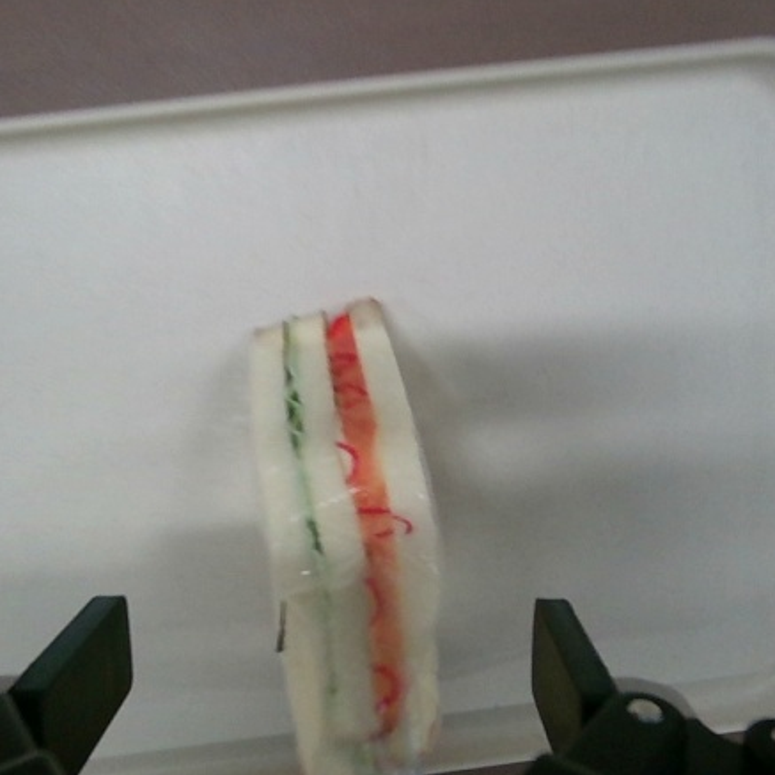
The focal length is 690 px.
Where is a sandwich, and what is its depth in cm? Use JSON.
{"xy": [348, 559], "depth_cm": 19.6}
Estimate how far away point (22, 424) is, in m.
0.253
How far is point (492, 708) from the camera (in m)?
0.287
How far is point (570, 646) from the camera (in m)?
0.125
